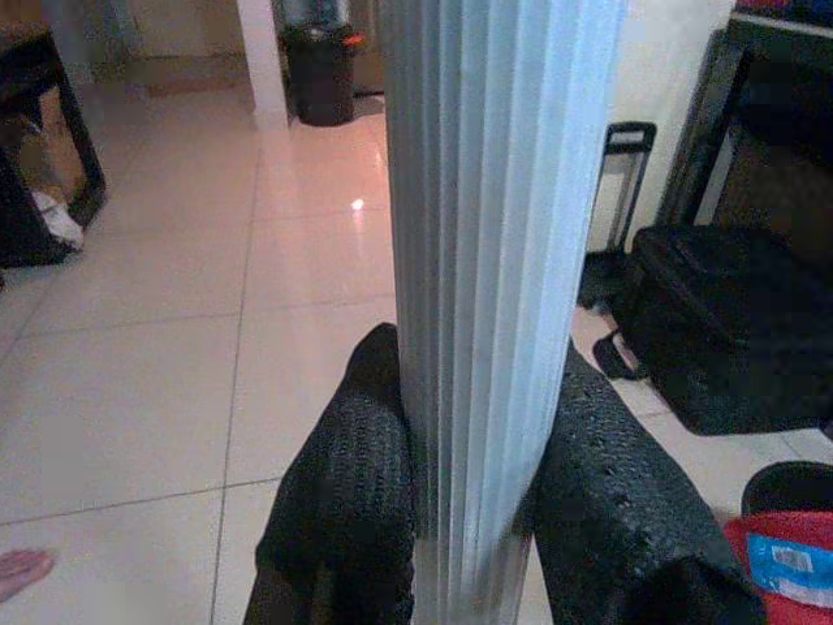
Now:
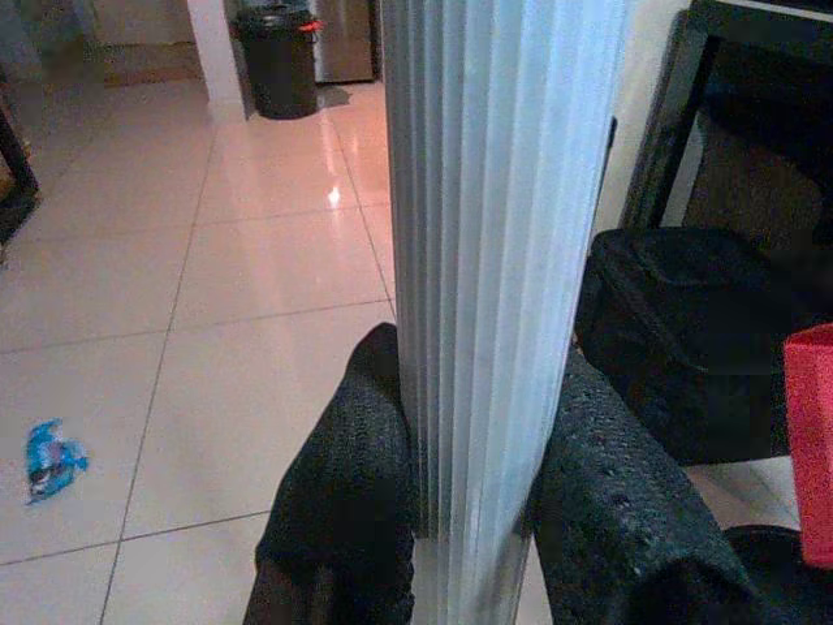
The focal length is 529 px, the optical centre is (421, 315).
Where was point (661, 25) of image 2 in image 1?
[698, 42]
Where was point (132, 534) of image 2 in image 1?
[233, 481]
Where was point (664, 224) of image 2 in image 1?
[697, 222]
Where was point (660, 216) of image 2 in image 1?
[694, 215]
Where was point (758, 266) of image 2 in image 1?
[786, 259]
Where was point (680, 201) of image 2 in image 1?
[709, 203]
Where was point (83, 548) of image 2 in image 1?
[188, 494]
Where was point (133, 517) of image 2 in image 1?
[228, 470]
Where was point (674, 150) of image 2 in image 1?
[708, 155]
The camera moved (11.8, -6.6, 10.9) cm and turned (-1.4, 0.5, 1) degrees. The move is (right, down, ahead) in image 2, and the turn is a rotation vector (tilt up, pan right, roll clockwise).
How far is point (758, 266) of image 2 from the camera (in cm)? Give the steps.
In image 1: (786, 259)
Lens distortion: small
With the camera's turn undone = (786, 259) rotated by (1.4, -0.5, -1) degrees = (779, 240)
Shift in y = 240 − 266 = -26 px
Pixels from centre = 240 − 315 = -75 px
Depth = (focal length × move down − pixels from centre × move ahead) / shift = (529 × (-6.6) − (-75) × 10.9) / (-26) = (-3491.4 − (-817.5)) / (-26) = -2673.9 / (-26) = 102.8 cm
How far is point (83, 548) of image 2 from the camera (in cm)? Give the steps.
In image 1: (188, 494)
Lens distortion: small
With the camera's turn undone = (188, 494) rotated by (1.4, -0.5, -1) degrees = (187, 484)
Shift in x = 187 − 83 = 104 px
Pixels from centre = 187 − 421 = -234 px
Depth = (focal length × move right − pixels from centre × move ahead) / shift = (529 × 11.8 − (-234) × 10.9) / 104 = (6242.2 − (-2550.6)) / 104 = 8792.8 / 104 = 84.5 cm
